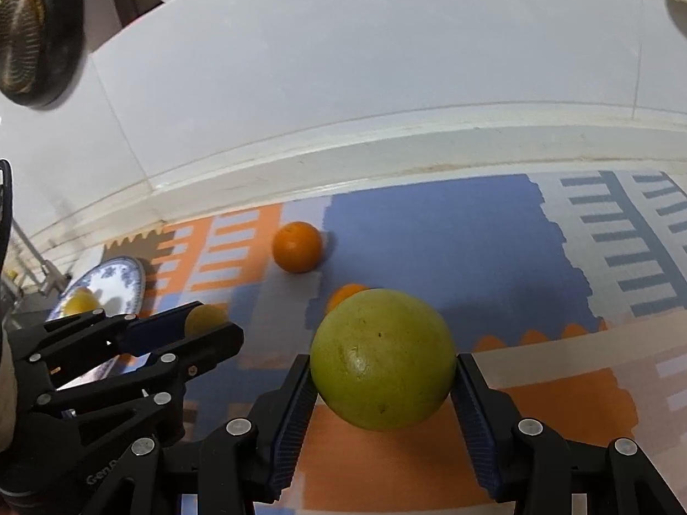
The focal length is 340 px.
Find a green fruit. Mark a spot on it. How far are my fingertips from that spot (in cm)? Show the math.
Where the fingertips would meet: at (386, 364), depth ≈ 12.9 cm
Green fruit: at (383, 358), depth ≈ 9.0 cm
Forward = object depth - fingertip depth = 9.0 - 12.9 = -3.9 cm
Right of the fingertips ≈ -0.1 cm
Down from the fingertips ≈ -1.3 cm
Straight-line distance = √(forward² + right² + down²) = √((-3.9)² + (-0.1)² + (-1.3)²) = 4.1 cm
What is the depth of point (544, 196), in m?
0.275
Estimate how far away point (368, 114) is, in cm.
30.5
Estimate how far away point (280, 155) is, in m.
0.325
